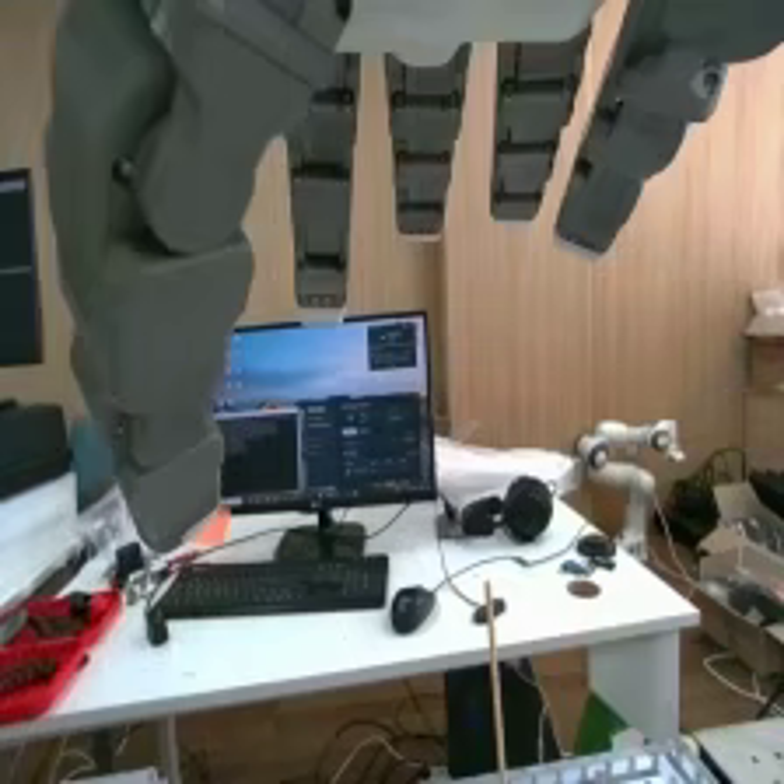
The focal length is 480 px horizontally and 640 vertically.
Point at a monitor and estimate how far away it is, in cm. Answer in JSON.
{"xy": [313, 418], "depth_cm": 108.7}
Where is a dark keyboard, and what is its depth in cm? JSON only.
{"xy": [316, 586], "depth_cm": 92.2}
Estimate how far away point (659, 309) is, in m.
2.876
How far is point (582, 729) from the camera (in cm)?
129.0
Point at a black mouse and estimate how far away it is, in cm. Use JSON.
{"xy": [411, 607], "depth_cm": 80.9}
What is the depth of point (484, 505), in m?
1.143
